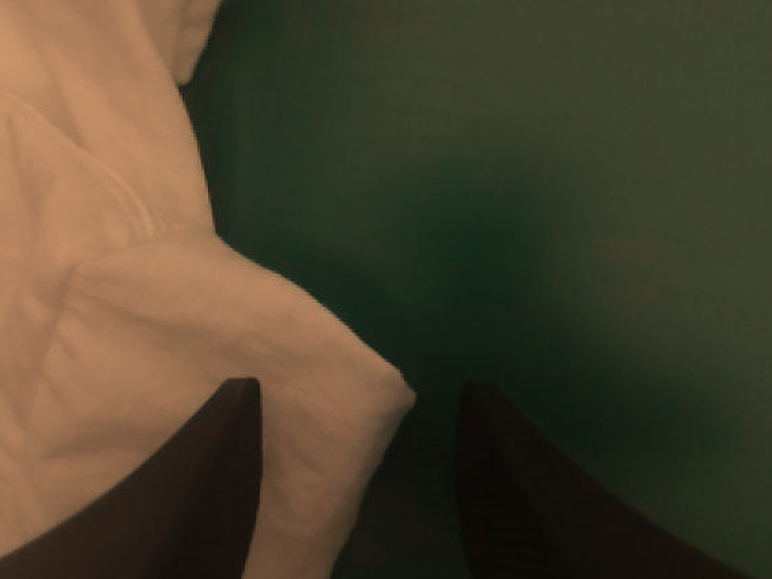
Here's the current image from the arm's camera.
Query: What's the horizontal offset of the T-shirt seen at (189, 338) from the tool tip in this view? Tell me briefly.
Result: Maybe 3.1 cm to the left.
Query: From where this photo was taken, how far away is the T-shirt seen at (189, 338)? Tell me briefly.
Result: Close to 12.5 cm.
